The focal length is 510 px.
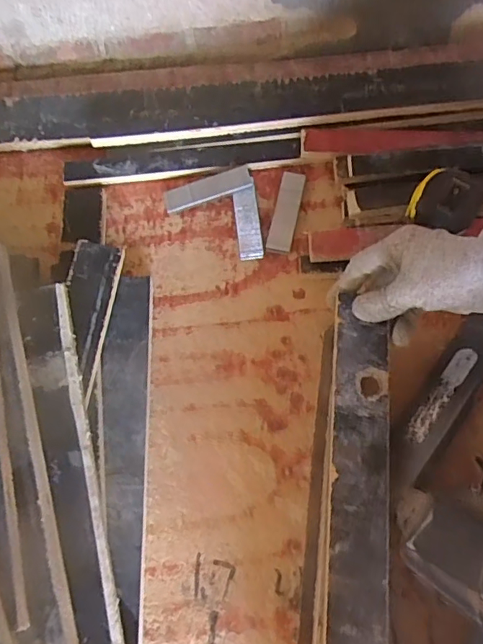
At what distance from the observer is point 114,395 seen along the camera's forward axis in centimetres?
50.0

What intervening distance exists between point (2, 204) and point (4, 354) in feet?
0.729

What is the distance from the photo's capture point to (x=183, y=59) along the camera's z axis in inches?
27.05

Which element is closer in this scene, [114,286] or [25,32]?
[114,286]

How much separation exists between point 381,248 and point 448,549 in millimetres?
244

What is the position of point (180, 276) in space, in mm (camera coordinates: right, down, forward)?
(-66, -49, 557)

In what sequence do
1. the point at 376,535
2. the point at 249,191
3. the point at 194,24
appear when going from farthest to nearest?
the point at 194,24 > the point at 249,191 > the point at 376,535

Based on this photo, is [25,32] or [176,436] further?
[25,32]

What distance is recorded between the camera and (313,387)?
520 mm

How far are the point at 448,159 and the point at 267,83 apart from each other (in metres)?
0.237

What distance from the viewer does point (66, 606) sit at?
1.287ft

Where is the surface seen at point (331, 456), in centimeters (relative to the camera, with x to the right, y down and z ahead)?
(7.6, 11.3, 43.2)

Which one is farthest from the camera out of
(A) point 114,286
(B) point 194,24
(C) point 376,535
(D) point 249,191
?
(B) point 194,24

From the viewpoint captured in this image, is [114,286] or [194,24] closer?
[114,286]

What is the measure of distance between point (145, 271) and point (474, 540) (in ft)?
1.297

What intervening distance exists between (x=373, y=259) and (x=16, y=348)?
0.334m

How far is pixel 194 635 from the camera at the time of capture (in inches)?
17.87

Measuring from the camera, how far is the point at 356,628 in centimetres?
39.5

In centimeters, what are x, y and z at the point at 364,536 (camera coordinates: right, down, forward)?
(9.8, 17.1, 41.0)

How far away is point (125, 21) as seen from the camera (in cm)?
61.9

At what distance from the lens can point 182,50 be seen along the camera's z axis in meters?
0.674

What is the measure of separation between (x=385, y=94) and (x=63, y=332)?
0.457m

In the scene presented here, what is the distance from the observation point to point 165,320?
0.537 metres
